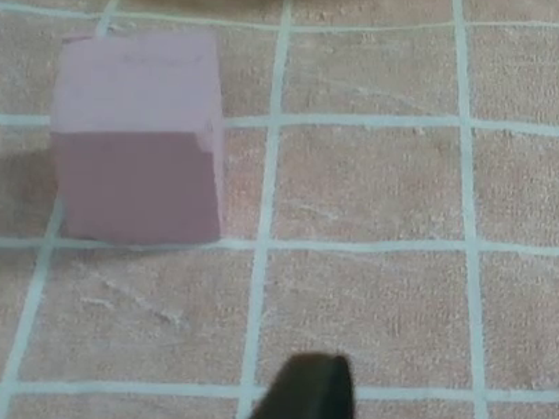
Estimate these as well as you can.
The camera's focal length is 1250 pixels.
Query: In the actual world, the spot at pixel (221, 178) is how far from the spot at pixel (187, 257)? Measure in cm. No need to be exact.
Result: Roughly 2 centimeters
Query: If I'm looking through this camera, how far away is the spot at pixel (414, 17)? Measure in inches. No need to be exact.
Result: Roughly 14 inches
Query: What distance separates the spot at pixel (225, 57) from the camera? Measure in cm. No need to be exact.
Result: Roughly 34 centimeters
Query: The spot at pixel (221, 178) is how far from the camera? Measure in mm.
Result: Roughly 294 millimeters
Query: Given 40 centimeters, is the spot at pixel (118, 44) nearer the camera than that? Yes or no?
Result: Yes
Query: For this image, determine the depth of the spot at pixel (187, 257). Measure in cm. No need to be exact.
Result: Roughly 29 centimeters
